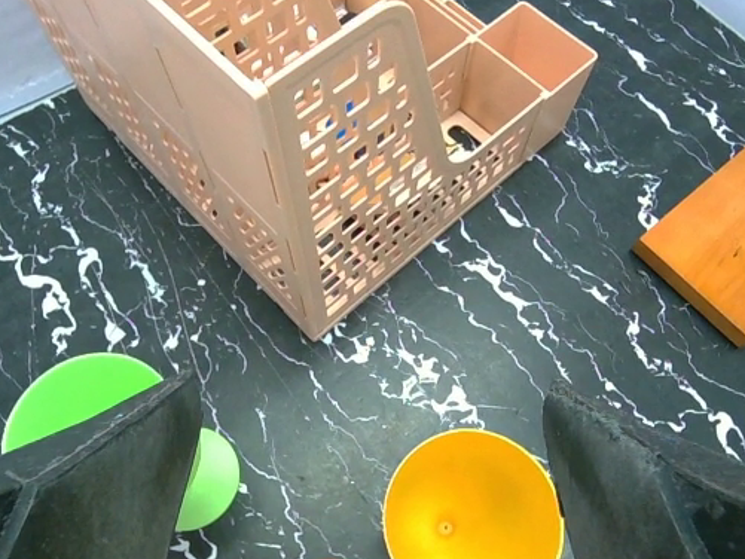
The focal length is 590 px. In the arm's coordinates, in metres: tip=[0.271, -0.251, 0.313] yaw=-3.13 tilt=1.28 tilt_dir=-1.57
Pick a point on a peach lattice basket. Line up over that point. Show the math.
Peach lattice basket: pixel (324, 109)
Spot straight below the gripper: (355, 508)
Error right in the image ≈ -0.019 m
Error up in the image ≈ 0.144 m
Image right, in the arm's axes = (cos(yaw), sin(yaw)) = (cos(-3.13), sin(-3.13)) = (-1.000, -0.012)
Image up, in the arm's axes = (-sin(yaw), cos(yaw)) = (0.012, -1.000)
Move = error right * image right + error up * image up = -0.019 * (-1.000, -0.012) + 0.144 * (0.012, -1.000) = (0.021, -0.144) m
Target = tip + move = (0.271, -0.251) + (0.021, -0.144) = (0.292, -0.395) m
Distance to move = sqrt(0.021^2 + (-0.144)^2) = 0.146 m
Lined up before moving (within 0.02 m)? 0.146 >= 0.02, so no
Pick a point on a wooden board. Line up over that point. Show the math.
Wooden board: pixel (741, 272)
Spot straight below the gripper: (355, 508)
Error right in the image ≈ 0.312 m
Error up in the image ≈ 0.185 m
Image right, in the arm's axes = (cos(yaw), sin(yaw)) = (cos(-3.13), sin(-3.13)) = (-1.000, -0.012)
Image up, in the arm's axes = (-sin(yaw), cos(yaw)) = (0.012, -1.000)
Move = error right * image right + error up * image up = 0.312 * (-1.000, -0.012) + 0.185 * (0.012, -1.000) = (-0.310, -0.189) m
Target = tip + move = (0.271, -0.251) + (-0.310, -0.189) = (-0.039, -0.440) m
Distance to move = sqrt((-0.310)^2 + (-0.189)^2) = 0.363 m
Lined up before moving (within 0.02 m)? 0.363 >= 0.02, so no
